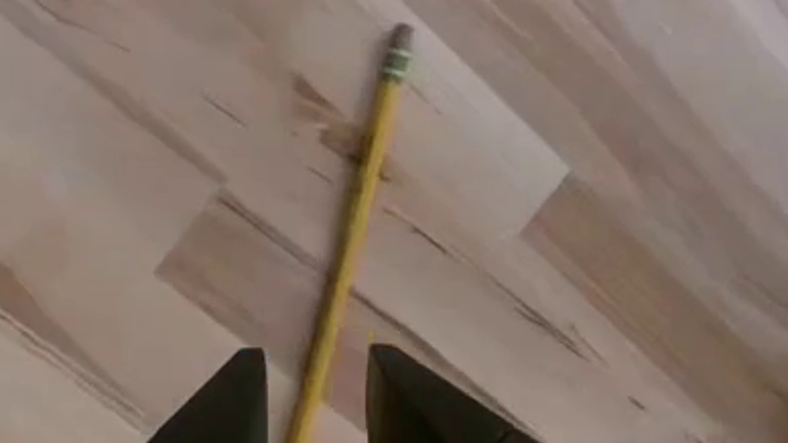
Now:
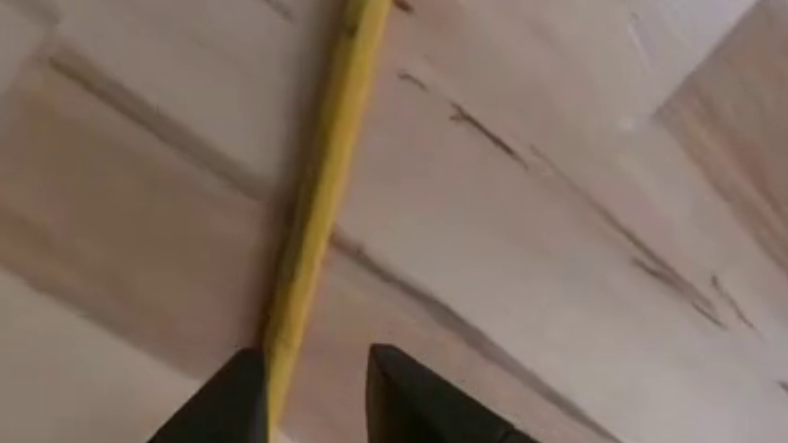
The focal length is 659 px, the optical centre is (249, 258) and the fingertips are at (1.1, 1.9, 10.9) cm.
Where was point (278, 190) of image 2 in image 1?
[325, 265]
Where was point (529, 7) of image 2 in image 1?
[445, 178]
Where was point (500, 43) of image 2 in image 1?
[433, 196]
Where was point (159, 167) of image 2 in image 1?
[268, 252]
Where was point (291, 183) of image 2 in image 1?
[331, 262]
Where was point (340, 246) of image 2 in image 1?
[356, 296]
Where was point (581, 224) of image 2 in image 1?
[487, 291]
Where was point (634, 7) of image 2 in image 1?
[499, 179]
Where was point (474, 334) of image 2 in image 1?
[434, 353]
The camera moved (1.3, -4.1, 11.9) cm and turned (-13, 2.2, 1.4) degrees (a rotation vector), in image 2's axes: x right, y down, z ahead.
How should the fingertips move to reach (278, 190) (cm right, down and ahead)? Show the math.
In image 1: (325, 265)
Lens distortion: small
With the camera's turn undone = (325, 265) rotated by (13, -2.2, -1.4) degrees = (299, 112)
Shift in y = 112 - 190 = -78 px
Pixels from centre = 112 - 258 = -146 px
Depth = (focal length * move down - pixels from centre * move ahead) / shift = (659 * (-4.1) - (-146) * 11.9) / (-78) = (-2701.9 - (-1737.4)) / (-78) = -964.5 / (-78) = 12.4 cm
Right of the camera = (x - centre x) * depth / focal length = (278 - 249) * 12.4 / 659 = 0.5 cm
Down from the camera = (y - centre y) * depth / focal length = (190 - 258) * 12.4 / 659 = -1.3 cm
Offset = (right, down, depth) - fingertips = (0.5, -1.3, 12.4) - (1.1, 1.9, 10.9) = (-0.6, -3.2, 1.5) cm
Between the fingers? no
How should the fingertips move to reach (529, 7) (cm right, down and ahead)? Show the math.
In image 1: (445, 178)
Lens distortion: small
With the camera's turn undone = (445, 178) rotated by (13, -2.2, -1.4) degrees = (424, 16)
Shift in x = 424 - 529 = -105 px
Pixels from centre = 424 - 249 = 175 px
Depth = (focal length * move right - pixels from centre * move ahead) / shift = (659 * 1.3 - 175 * 11.9) / (-105) = (856.7 - 2082.5) / (-105) = -1225.8 / (-105) = 11.7 cm
Right of the camera = (x - centre x) * depth / focal length = (529 - 249) * 11.7 / 659 = 5.0 cm
Down from the camera = (y - centre y) * depth / focal length = (7 - 258) * 11.7 / 659 = -4.5 cm
Offset = (right, down, depth) - fingertips = (5.0, -4.5, 11.7) - (1.1, 1.9, 10.9) = (3.9, -6.4, 0.8) cm
Between the fingers? no
